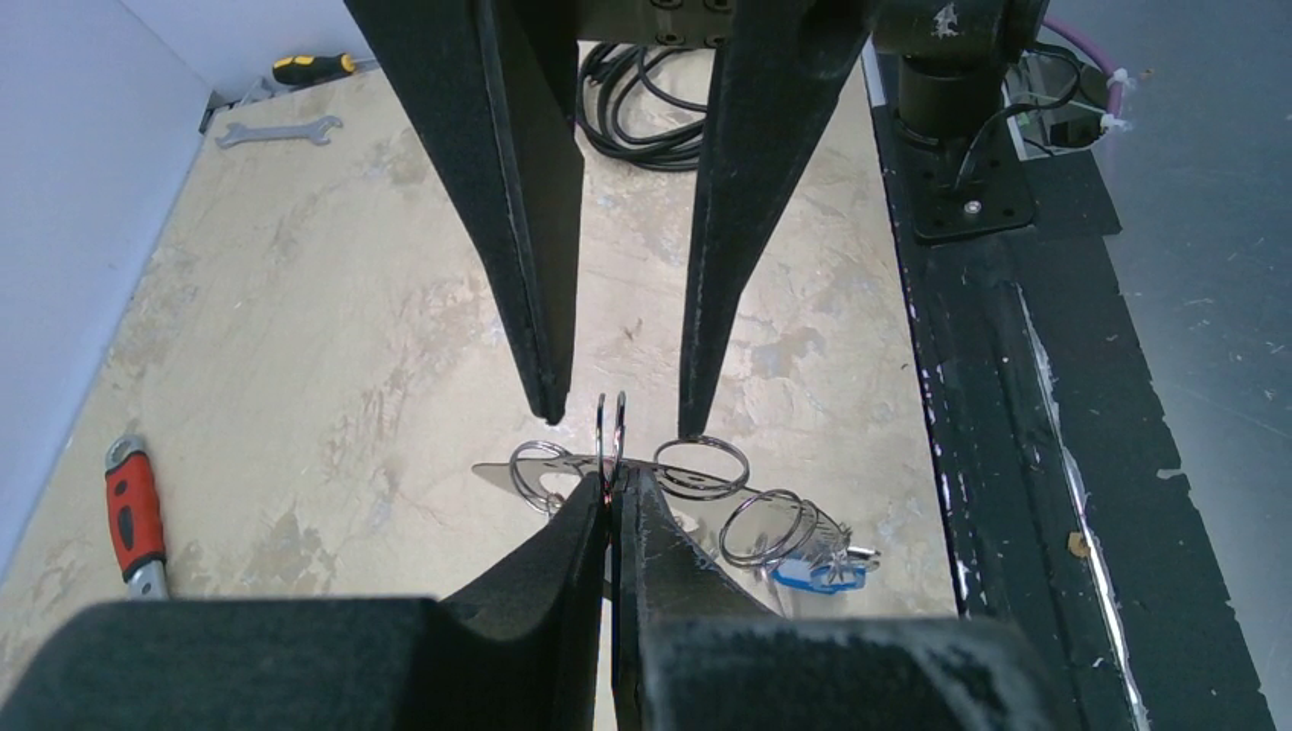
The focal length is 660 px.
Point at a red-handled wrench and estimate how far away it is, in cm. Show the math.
Pixel: (131, 491)
Endpoints: (108, 521), (161, 515)
Size in the image = sqrt((161 - 108)^2 + (521 - 515)^2) = 53 px
True size ≈ 4.1 cm
Distance = focal length * true size / size in the image = 660 * 4.1 / 53 = 51.1 cm
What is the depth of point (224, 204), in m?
0.668
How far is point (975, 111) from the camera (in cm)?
40.2
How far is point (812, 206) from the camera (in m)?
0.458
